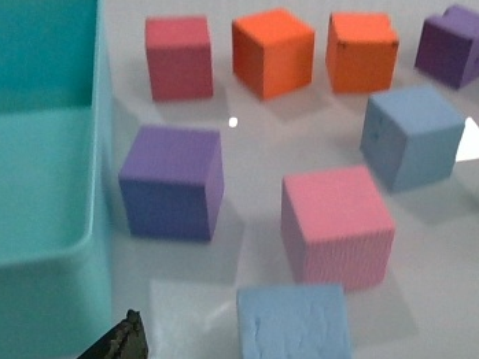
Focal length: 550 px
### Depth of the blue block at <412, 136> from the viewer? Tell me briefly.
It's roughly 412 mm from the lens.

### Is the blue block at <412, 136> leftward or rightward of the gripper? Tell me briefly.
Right, I think.

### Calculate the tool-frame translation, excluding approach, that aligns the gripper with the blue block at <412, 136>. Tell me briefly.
The gripper should go 74 mm right and 99 mm down.

